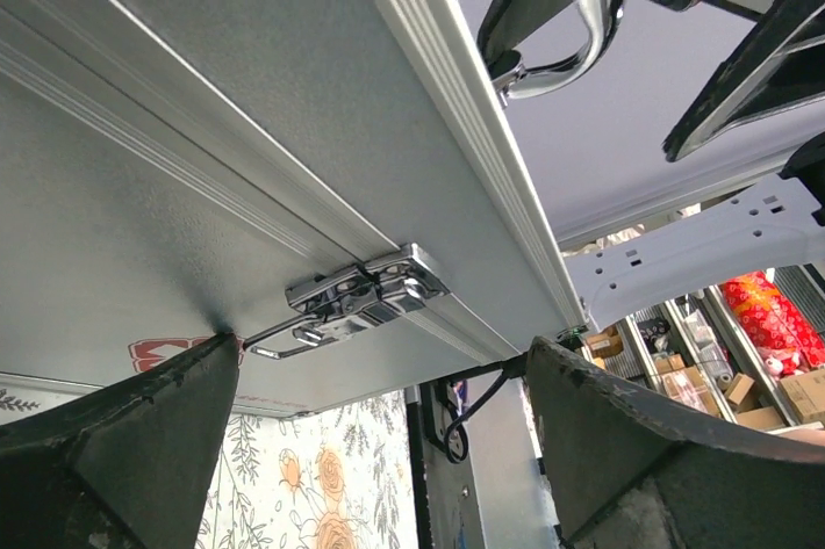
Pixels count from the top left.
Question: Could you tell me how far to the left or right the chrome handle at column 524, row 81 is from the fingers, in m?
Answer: right 0.052 m

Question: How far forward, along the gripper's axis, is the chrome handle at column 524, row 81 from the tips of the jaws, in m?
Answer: 0.088 m

